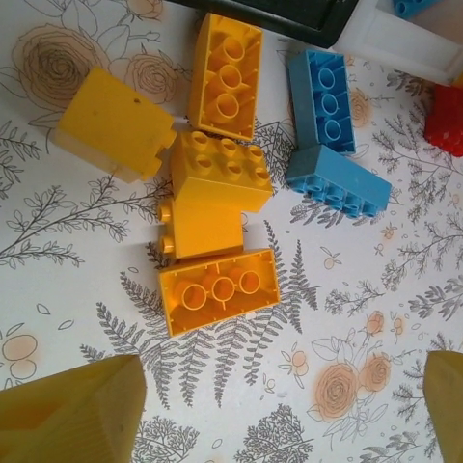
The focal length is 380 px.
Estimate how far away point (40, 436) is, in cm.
5.8
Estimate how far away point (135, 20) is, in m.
0.19
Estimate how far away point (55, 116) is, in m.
0.17
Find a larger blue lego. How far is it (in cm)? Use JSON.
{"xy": [317, 74], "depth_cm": 23.0}
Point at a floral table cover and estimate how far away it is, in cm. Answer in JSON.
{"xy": [311, 378], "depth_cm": 25.3}
